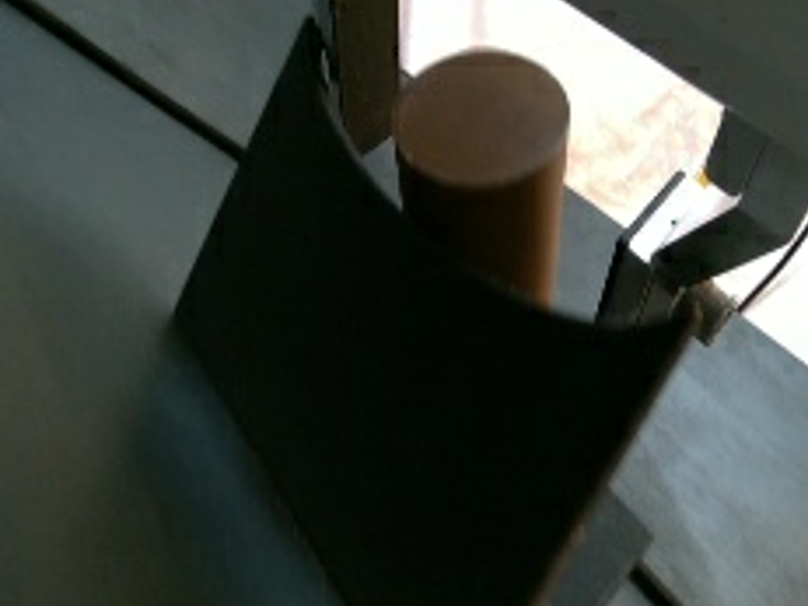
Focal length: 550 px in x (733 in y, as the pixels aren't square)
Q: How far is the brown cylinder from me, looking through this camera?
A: About 4.7 inches.
